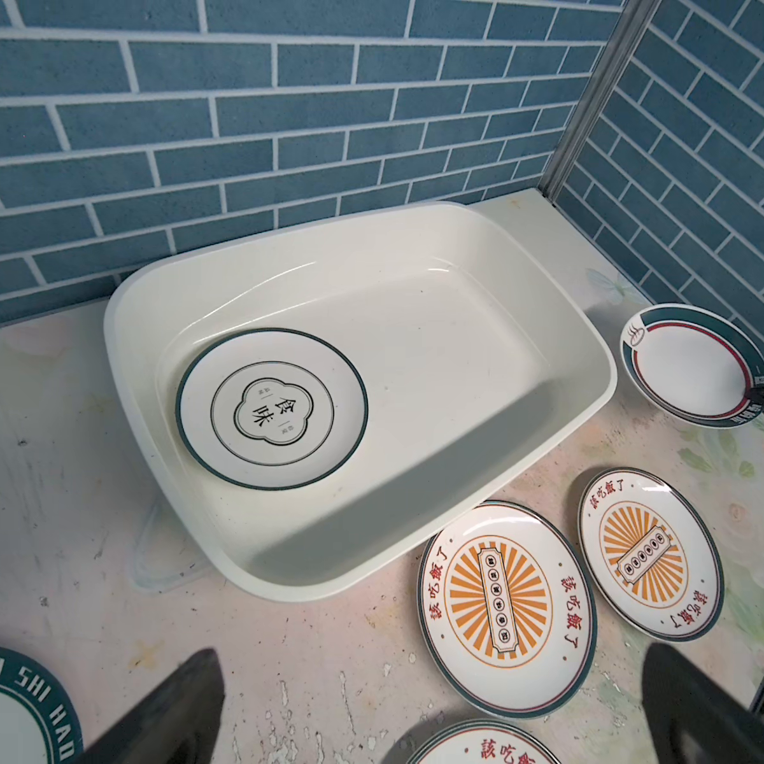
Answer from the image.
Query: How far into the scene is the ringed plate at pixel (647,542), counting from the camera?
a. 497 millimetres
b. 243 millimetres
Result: a
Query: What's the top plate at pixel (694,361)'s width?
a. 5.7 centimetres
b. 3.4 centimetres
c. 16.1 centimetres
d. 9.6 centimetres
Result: c
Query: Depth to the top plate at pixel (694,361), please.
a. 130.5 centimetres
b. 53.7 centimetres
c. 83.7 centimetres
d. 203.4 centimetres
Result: b
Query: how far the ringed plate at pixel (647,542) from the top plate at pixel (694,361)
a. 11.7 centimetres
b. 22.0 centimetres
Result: b
